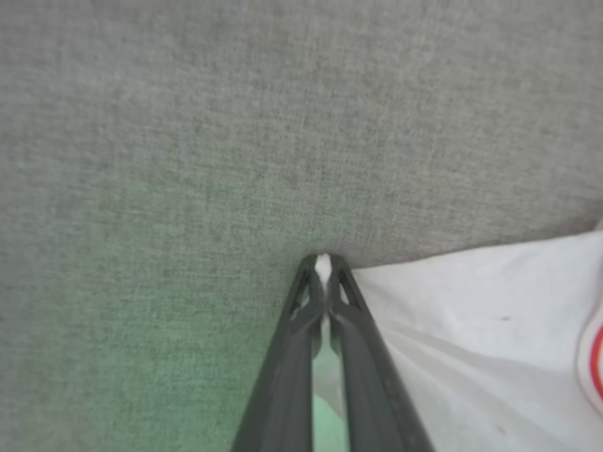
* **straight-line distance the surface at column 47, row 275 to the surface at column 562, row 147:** 15.6 cm
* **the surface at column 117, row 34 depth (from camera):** 8.1 cm
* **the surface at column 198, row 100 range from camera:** 8.3 cm
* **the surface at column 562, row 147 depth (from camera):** 8.5 cm
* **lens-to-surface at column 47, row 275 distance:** 9.2 cm
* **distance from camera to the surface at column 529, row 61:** 8.1 cm
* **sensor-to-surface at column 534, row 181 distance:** 8.6 cm
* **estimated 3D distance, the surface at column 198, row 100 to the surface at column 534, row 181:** 10.0 cm
